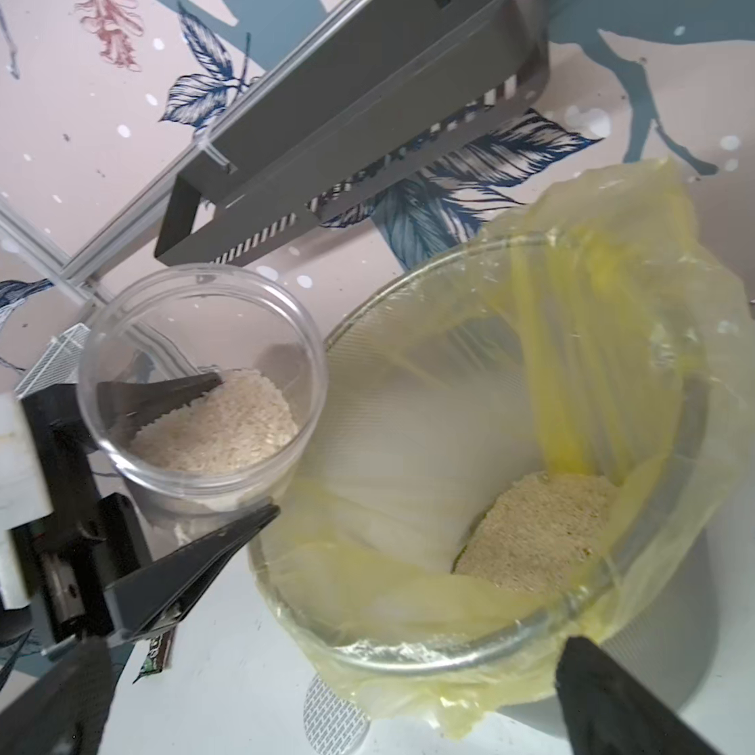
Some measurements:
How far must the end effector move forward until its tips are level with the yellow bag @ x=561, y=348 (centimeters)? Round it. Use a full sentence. Measured along the approach axis, the fingertips are short of the yellow bag @ x=561, y=348 by 24 centimeters.
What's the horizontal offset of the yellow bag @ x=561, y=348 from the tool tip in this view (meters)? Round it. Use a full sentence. In the left-right direction, the yellow bag @ x=561, y=348 is displaced from the claw by 0.16 meters right.
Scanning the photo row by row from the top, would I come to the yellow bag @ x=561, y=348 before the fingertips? Yes.
